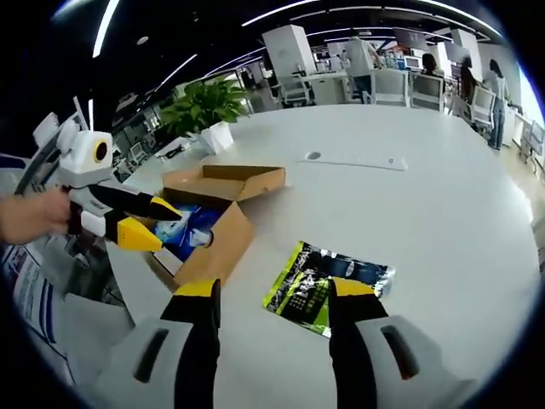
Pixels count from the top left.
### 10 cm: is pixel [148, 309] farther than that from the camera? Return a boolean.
true

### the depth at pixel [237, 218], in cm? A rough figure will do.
Its depth is about 28 cm.

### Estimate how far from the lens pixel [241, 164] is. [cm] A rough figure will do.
Close to 58 cm.

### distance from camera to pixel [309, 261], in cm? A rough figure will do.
Estimated at 26 cm.

